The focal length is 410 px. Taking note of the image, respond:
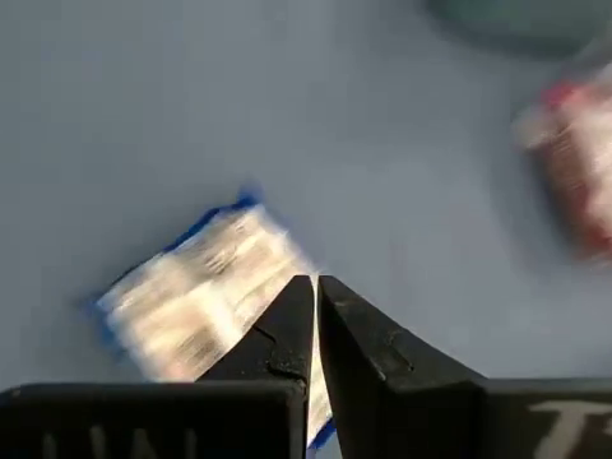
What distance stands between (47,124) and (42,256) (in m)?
0.083

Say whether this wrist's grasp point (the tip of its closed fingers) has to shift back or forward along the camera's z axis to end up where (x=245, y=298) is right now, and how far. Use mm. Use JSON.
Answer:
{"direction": "forward", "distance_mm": 99}

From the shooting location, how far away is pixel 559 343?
0.994 feet

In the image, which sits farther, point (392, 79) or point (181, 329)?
point (392, 79)

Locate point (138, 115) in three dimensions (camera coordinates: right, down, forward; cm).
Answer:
(-10.8, -7.3, 26.0)

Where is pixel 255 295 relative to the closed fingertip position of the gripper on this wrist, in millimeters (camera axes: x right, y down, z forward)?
(-30, 15, 102)

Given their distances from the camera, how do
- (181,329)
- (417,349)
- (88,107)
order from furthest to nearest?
1. (88,107)
2. (181,329)
3. (417,349)

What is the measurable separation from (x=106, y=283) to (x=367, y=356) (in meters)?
0.192

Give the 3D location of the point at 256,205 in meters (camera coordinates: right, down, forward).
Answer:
(-0.032, -0.015, 0.264)

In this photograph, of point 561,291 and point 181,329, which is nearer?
point 181,329

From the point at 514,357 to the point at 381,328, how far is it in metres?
0.256

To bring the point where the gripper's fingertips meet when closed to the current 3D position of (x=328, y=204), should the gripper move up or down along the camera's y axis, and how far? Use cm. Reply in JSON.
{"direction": "up", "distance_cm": 3.5}

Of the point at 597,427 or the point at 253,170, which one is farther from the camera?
the point at 253,170

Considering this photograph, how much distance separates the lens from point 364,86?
1.084ft

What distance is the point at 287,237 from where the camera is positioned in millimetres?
265

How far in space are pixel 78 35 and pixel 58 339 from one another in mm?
198

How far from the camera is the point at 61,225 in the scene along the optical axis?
8.73 inches

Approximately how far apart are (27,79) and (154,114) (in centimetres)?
7.8

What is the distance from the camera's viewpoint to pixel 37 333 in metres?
0.200

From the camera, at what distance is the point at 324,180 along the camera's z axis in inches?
11.31

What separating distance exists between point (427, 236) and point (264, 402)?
0.920 feet

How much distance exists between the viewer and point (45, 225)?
21.9 centimetres

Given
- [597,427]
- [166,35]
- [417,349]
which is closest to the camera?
[597,427]

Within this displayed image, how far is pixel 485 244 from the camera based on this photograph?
1.029 feet

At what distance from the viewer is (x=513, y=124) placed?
36.9 centimetres

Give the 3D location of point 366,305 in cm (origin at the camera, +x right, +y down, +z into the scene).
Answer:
(1.2, 1.6, 8.7)

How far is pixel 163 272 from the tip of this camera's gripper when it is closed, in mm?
123
